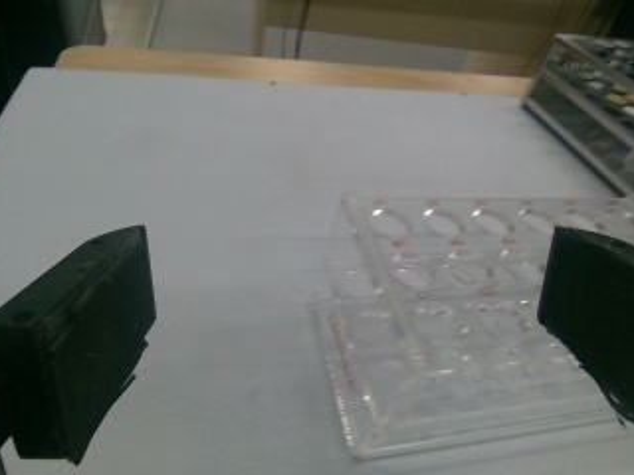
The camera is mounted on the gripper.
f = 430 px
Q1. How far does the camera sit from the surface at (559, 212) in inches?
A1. 7.8 inches.

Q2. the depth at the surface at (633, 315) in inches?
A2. 3.1 inches.

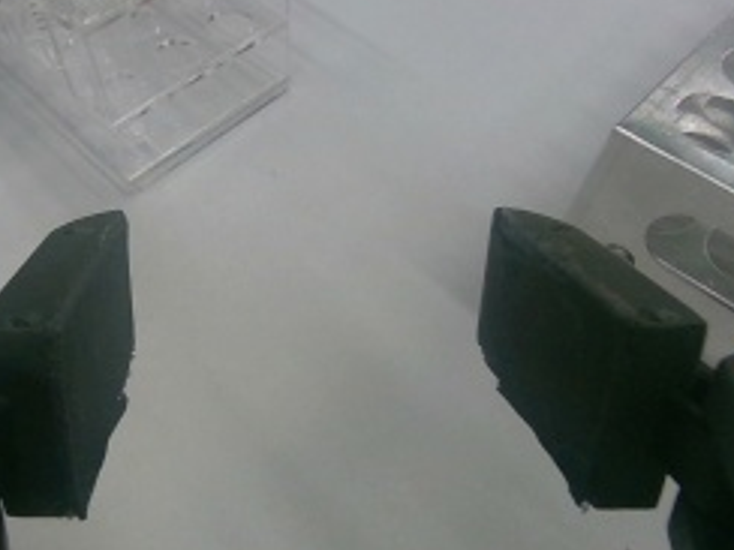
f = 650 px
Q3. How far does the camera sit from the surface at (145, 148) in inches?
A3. 8.9 inches.

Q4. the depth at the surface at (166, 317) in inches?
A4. 7.9 inches.

